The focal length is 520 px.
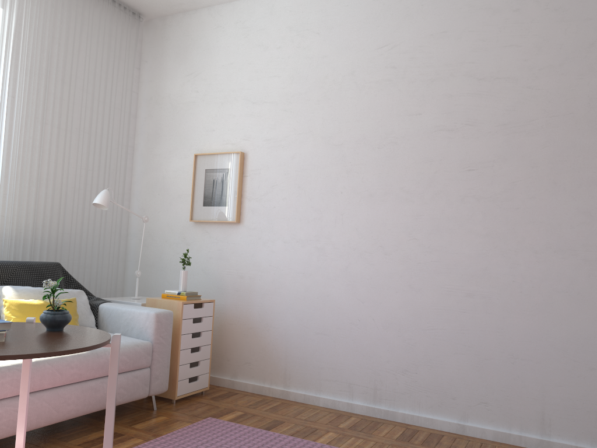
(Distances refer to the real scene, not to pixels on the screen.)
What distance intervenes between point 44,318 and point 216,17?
3.12 metres

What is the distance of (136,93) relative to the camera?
435cm

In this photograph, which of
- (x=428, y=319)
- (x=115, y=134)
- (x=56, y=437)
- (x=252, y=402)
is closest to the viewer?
(x=56, y=437)

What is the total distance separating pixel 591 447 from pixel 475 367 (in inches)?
26.7

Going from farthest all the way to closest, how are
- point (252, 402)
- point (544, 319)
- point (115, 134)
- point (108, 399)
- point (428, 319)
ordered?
point (115, 134) → point (252, 402) → point (428, 319) → point (544, 319) → point (108, 399)

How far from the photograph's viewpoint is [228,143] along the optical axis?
12.8 ft

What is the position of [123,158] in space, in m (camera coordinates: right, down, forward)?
(-1.40, -0.60, 4.15)

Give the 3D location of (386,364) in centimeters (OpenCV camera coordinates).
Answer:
(55, 82, 323)

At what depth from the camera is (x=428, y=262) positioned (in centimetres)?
316

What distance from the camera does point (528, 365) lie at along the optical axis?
286 centimetres

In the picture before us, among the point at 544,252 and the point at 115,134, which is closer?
the point at 544,252

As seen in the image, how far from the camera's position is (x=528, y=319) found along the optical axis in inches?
113

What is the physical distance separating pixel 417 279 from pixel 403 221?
1.23 feet

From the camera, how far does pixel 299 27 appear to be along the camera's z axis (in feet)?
12.1

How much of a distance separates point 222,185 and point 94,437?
192cm

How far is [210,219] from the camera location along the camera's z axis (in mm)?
3881

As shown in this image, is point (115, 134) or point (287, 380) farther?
point (115, 134)

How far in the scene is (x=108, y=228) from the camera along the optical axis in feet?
13.2

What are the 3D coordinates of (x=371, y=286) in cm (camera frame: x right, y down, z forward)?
(47, 34, 331)

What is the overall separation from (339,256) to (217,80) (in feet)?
5.62

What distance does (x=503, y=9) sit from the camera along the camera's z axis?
3.07 m

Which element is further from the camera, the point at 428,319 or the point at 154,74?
the point at 154,74

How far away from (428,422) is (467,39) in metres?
2.31
